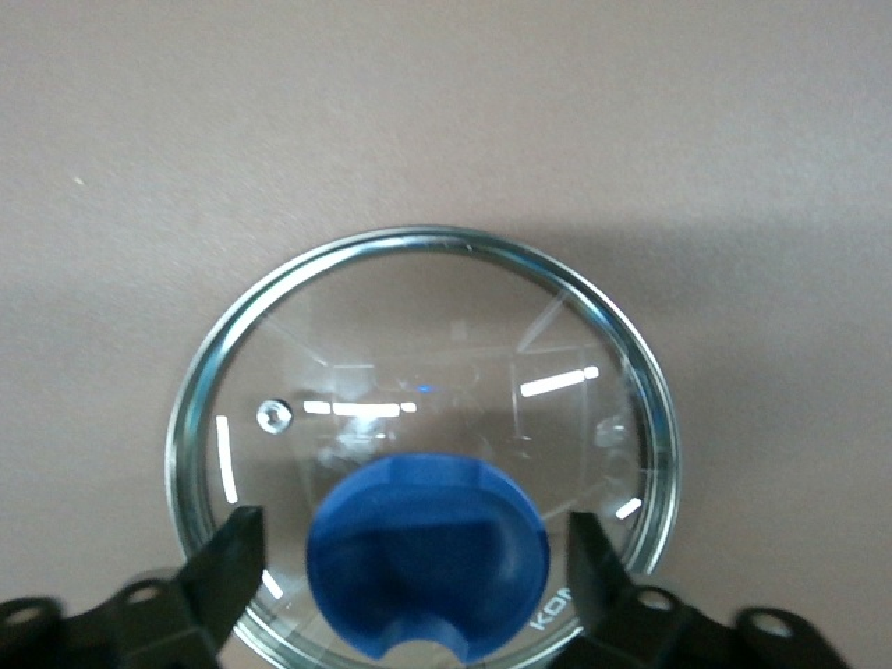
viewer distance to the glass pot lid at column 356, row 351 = 18 centimetres
